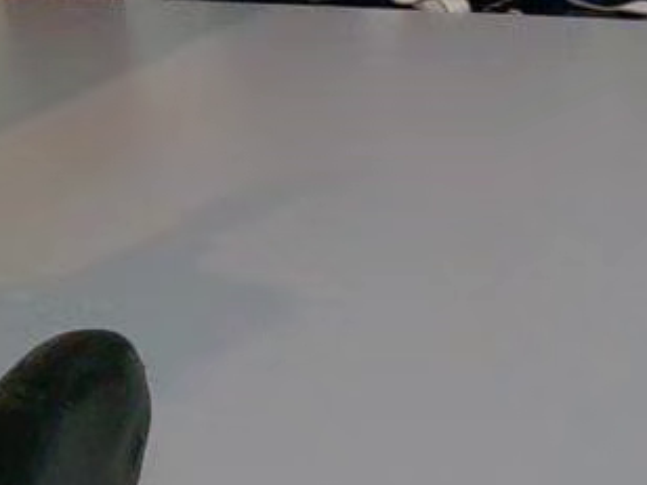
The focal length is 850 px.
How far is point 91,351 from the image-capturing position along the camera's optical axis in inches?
3.51

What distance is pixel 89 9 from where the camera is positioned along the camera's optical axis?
75.7cm

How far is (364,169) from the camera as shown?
38.8 cm

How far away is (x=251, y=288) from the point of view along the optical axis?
299 mm

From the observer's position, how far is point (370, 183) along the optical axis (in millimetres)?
373

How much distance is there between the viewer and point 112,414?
0.090m

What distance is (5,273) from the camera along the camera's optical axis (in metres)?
0.316

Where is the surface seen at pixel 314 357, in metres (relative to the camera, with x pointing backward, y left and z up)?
(-0.255, 0.003, -0.035)

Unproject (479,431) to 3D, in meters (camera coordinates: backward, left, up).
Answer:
(-0.215, -0.041, -0.049)

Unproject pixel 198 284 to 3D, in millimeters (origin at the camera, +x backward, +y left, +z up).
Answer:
(-303, 45, -15)

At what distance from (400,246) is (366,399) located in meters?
0.095

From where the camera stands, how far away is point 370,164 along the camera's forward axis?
0.393 m

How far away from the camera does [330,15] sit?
2.207ft
